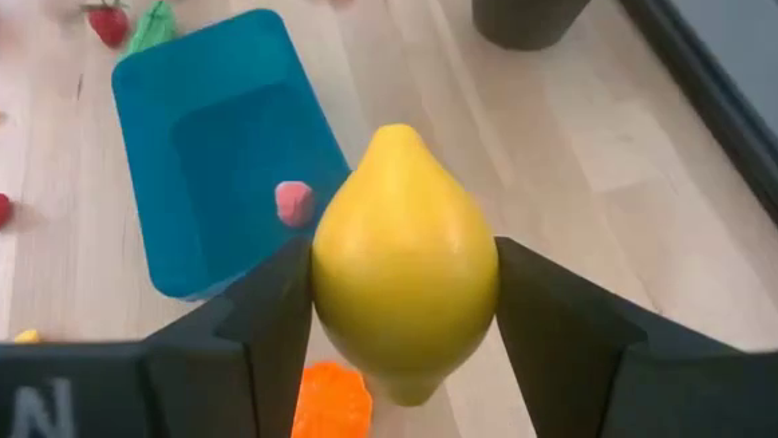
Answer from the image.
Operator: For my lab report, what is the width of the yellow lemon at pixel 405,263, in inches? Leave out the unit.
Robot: 1.8
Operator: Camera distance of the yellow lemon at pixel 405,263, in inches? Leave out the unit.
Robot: 3.5
